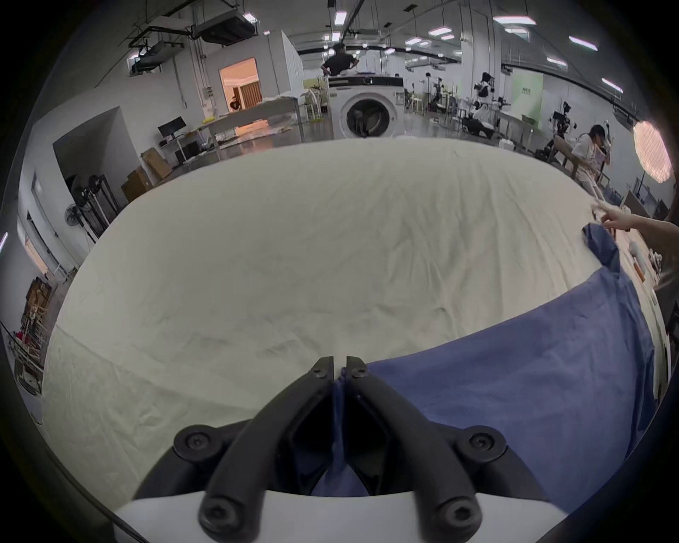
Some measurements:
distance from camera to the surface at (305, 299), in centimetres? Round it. 16
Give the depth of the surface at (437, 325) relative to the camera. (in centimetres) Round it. 14
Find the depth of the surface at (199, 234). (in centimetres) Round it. 25
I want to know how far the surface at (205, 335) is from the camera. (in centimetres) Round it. 15
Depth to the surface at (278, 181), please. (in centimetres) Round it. 32
